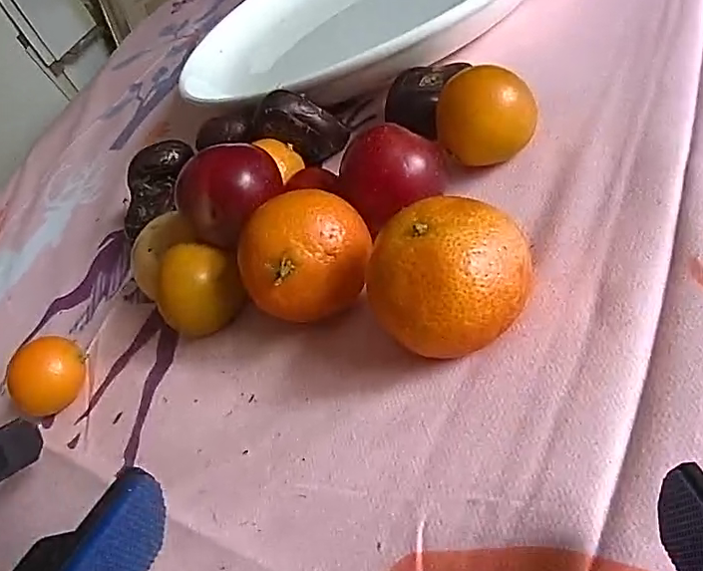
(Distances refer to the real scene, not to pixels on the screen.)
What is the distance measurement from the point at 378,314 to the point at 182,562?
9.7cm

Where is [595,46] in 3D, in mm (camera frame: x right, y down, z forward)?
(108, -109, 246)

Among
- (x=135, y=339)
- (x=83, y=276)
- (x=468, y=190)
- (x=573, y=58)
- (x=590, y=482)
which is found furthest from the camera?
(x=83, y=276)

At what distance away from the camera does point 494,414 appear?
0.156 m

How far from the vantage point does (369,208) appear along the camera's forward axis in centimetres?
21.0

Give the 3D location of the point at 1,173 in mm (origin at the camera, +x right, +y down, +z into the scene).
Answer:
(-871, -275, 1327)

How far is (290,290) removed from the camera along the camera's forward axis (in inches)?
7.66

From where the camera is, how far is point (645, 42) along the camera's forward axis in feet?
0.757

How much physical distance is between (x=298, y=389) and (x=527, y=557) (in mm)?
98

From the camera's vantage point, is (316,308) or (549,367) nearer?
(549,367)

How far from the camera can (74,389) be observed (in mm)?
259

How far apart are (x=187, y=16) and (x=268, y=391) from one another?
587mm

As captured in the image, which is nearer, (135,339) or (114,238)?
(135,339)

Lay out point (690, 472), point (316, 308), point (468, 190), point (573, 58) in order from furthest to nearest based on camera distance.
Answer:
point (573, 58), point (468, 190), point (316, 308), point (690, 472)

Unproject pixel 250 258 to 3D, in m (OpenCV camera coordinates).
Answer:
(-0.033, -0.009, 0.200)

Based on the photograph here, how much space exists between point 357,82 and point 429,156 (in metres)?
0.084

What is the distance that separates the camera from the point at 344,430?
0.583ft

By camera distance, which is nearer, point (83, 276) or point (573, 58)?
point (573, 58)

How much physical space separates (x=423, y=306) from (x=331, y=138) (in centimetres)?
13.7

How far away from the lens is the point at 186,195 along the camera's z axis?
224mm

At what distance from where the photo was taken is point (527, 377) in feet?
0.519

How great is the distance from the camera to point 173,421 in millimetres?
219

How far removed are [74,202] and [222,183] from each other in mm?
279
